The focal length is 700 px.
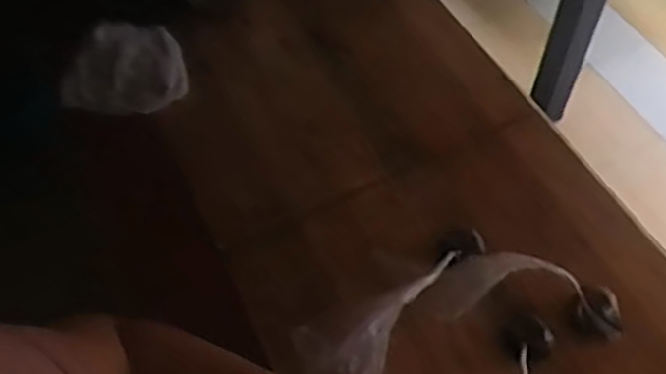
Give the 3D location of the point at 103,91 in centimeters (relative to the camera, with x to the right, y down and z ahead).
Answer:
(-26.9, -11.2, 81.9)

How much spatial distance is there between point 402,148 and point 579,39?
978 millimetres

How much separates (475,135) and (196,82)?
33.8 centimetres

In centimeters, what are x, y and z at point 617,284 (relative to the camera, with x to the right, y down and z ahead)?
(27.8, 9.5, 68.3)

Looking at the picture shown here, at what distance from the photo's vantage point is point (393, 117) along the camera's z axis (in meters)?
0.89

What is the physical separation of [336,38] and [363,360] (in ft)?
1.38

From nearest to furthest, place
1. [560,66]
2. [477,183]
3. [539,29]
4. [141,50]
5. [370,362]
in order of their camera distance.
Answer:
1. [370,362]
2. [477,183]
3. [141,50]
4. [560,66]
5. [539,29]

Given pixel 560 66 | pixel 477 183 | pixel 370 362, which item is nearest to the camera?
pixel 370 362

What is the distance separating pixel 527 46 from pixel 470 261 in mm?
1563

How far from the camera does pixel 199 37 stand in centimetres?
87.2

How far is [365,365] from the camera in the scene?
61.1 cm

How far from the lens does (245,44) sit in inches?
33.81

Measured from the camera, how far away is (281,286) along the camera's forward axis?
688mm

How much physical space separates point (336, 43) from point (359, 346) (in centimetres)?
40.3

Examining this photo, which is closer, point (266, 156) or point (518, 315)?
point (518, 315)

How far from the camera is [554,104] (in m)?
1.76

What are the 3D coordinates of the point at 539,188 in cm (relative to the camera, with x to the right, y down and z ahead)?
(22.1, 0.2, 74.6)

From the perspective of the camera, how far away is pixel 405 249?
715 millimetres

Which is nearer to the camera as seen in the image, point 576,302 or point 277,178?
point 576,302

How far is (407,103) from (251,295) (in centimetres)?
34.6

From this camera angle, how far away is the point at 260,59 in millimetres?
860

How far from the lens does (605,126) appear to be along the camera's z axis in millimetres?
1733

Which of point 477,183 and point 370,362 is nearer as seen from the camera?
point 370,362
